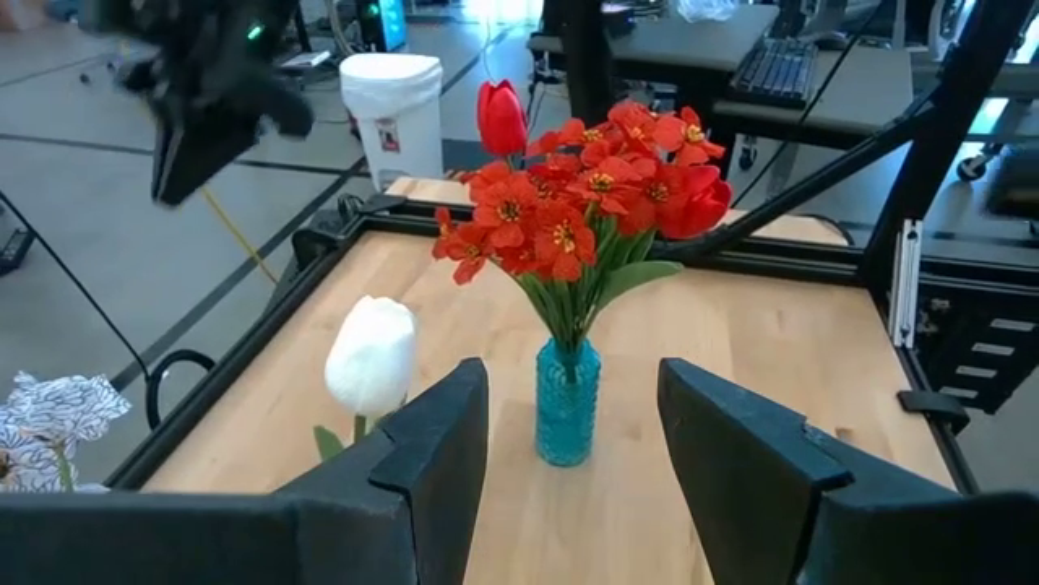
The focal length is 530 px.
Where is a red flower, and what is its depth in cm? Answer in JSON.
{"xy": [499, 108], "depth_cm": 32.8}
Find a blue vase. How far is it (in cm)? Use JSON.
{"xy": [569, 371], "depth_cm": 43.3}
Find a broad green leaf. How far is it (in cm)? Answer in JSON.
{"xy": [633, 275], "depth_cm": 33.7}
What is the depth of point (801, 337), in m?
0.639
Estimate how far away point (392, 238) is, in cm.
80.7
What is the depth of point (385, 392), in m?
0.196
